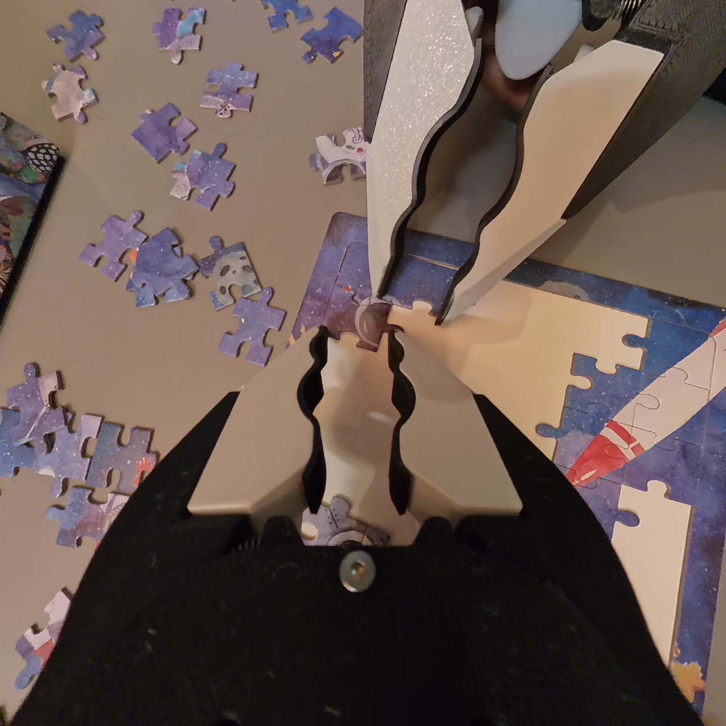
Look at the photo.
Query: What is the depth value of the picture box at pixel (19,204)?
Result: about 16.9cm
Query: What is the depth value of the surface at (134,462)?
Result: about 15.4cm
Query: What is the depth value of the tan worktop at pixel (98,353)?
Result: about 16.5cm
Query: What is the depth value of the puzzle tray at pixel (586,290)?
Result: about 15.5cm
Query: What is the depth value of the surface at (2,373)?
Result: about 16.6cm
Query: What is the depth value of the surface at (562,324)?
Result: about 15.3cm
